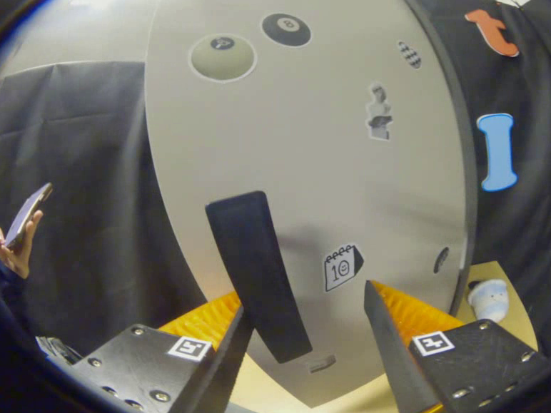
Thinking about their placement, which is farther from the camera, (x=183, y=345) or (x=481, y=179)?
(x=481, y=179)

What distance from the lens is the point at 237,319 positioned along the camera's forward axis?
0.346ft

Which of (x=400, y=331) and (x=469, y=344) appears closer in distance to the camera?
(x=469, y=344)

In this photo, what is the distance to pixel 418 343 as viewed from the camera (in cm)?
6.1

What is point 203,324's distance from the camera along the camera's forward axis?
0.320 ft

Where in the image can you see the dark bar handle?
[256,277]

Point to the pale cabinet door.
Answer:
(308, 143)

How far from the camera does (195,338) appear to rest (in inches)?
3.36

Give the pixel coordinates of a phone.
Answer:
(28, 214)

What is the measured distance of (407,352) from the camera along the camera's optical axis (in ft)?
0.20

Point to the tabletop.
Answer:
(514, 317)

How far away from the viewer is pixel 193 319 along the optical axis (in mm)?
101

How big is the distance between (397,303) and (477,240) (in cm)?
111.7

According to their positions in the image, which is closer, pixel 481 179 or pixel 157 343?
pixel 157 343

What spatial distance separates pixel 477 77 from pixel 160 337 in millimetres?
1132

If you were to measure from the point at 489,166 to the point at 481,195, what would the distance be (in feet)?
0.53

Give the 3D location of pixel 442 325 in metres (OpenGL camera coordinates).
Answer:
(0.072, -0.065, -0.073)

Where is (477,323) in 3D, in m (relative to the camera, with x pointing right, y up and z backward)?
(0.080, -0.059, -0.057)

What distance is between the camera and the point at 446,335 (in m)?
0.06

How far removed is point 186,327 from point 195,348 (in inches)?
1.03

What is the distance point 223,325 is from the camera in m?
0.10
